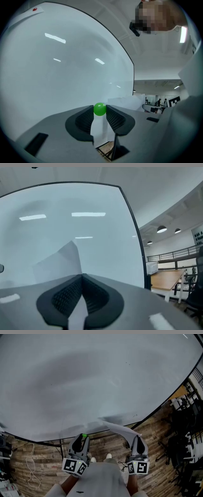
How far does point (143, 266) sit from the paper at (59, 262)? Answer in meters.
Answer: 0.358 m.
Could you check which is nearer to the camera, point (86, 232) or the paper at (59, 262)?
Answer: The paper at (59, 262).
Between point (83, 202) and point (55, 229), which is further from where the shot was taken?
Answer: Point (83, 202).
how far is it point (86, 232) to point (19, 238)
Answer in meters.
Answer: 0.296 m.
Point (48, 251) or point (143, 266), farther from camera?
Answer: Point (143, 266).
